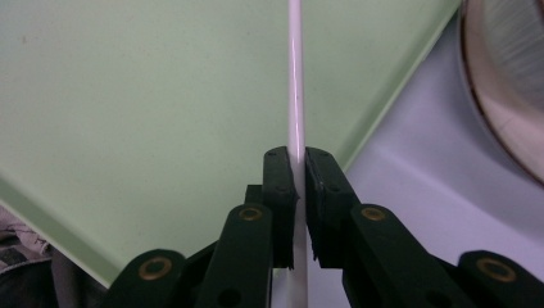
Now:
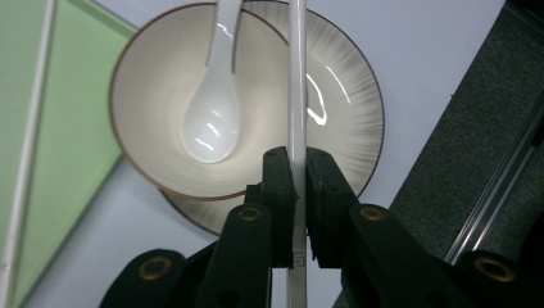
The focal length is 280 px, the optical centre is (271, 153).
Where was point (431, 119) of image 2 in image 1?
out of view
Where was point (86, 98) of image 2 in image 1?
[338, 13]
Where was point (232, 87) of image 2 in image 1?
out of view
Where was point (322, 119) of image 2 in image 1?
out of view
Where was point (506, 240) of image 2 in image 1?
out of view
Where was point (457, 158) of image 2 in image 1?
out of view
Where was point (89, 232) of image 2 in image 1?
hidden
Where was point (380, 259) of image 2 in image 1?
on the gripper
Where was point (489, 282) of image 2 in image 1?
on the gripper
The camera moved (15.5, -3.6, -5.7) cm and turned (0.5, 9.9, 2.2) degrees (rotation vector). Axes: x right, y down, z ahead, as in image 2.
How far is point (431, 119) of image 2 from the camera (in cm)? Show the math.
Same point in image 1: out of view, so can't triangulate
Depth ≈ 24.8 cm
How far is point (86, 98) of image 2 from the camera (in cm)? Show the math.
Same point in image 1: (338, 13)
Lens distortion: small
With the camera's turn undone = (338, 13) rotated by (-0.5, -9.9, -2.2) degrees = (283, 18)
Shift in x = 283 − 86 = 197 px
Pixels from centre = 283 − 271 = 12 px
Depth = (focal length × move right − pixels from centre × move ahead) ÷ shift = (280 × 15.5 − 12 × (-5.7)) ÷ 197 = (4340 − (-68.4)) ÷ 197 = 4408.4 ÷ 197 = 22.4 cm
